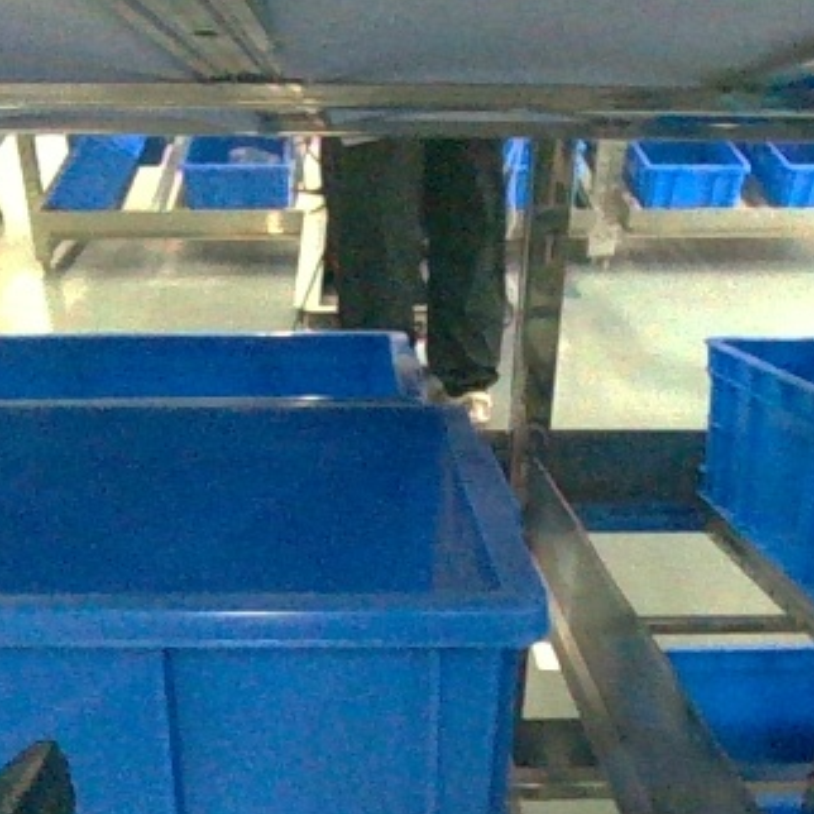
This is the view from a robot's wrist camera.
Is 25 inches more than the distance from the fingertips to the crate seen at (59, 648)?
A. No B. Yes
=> B
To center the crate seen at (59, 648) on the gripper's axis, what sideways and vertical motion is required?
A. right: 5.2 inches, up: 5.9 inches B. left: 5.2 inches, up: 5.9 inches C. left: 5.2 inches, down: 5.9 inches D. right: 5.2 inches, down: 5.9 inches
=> C
